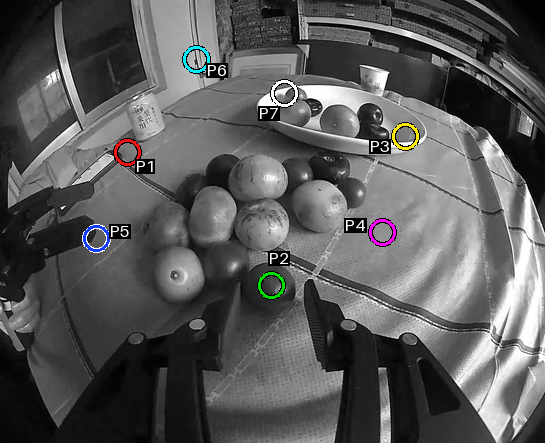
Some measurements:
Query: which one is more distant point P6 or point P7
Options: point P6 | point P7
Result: point P6
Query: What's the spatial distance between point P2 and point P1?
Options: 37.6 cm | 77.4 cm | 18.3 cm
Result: 37.6 cm
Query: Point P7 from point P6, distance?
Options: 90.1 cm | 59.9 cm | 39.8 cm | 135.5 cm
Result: 135.5 cm
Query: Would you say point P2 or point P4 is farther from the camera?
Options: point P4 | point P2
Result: point P4
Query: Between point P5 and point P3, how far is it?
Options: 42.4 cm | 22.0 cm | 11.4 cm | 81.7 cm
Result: 42.4 cm
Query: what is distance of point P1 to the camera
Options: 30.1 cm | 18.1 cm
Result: 30.1 cm
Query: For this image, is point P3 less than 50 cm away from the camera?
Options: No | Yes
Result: Yes
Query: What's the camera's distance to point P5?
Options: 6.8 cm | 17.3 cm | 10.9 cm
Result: 17.3 cm
